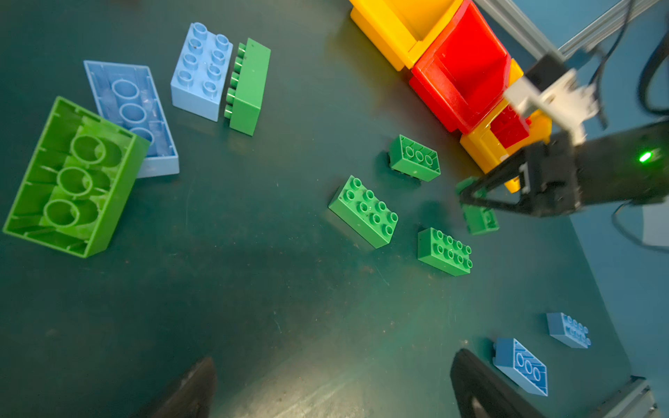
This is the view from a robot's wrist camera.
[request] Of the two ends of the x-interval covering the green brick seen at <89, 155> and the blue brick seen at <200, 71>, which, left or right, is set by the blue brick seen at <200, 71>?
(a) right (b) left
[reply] a
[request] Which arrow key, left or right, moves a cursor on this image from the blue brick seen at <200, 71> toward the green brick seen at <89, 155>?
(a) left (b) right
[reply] a
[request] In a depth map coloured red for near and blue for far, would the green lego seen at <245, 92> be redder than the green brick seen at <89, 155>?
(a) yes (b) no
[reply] b
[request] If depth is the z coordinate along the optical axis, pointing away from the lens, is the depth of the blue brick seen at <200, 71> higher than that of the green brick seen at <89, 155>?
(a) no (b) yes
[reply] b
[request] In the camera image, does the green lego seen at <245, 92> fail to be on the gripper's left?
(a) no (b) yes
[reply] a
